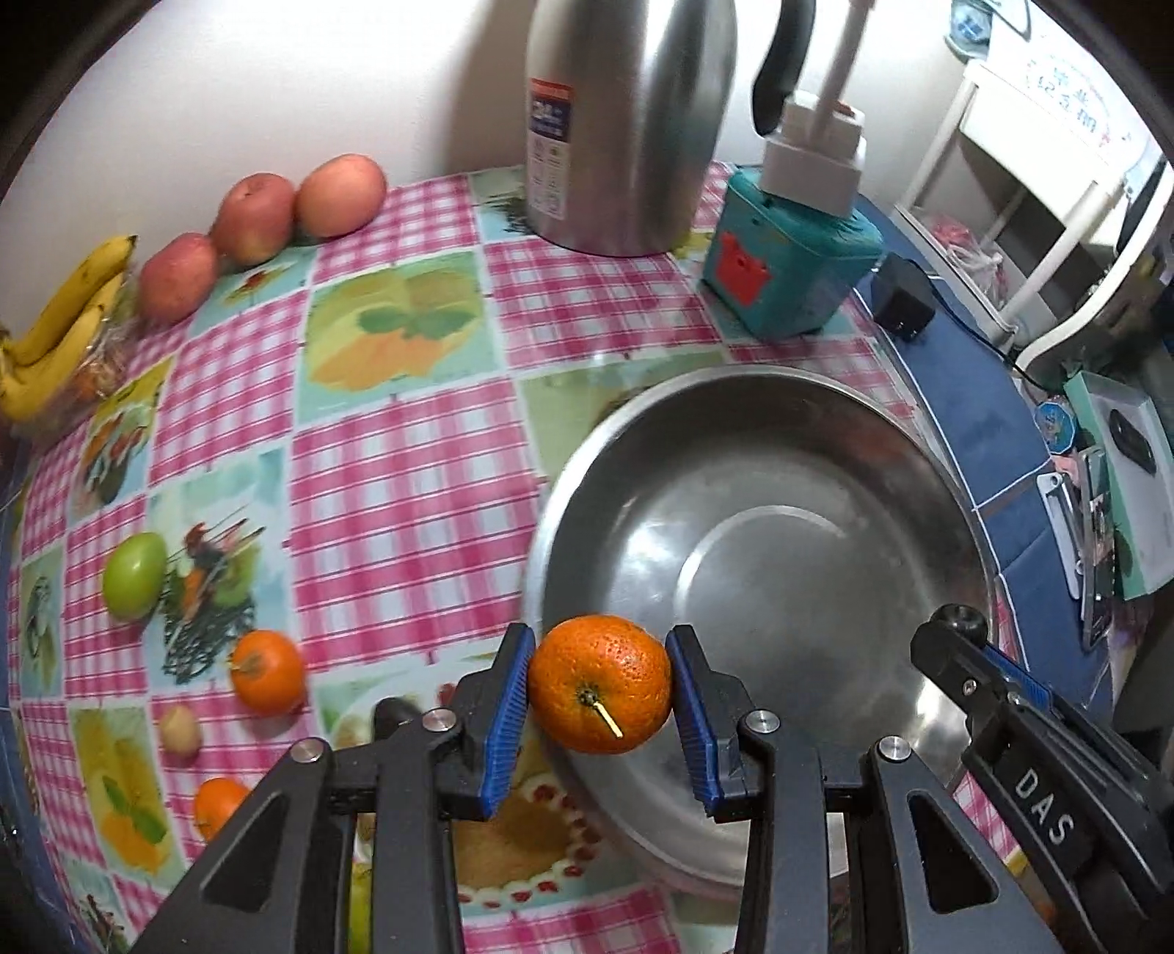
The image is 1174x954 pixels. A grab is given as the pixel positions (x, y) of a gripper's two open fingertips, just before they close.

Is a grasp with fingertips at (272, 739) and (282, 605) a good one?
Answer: Yes

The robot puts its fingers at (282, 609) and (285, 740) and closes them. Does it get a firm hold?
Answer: Yes

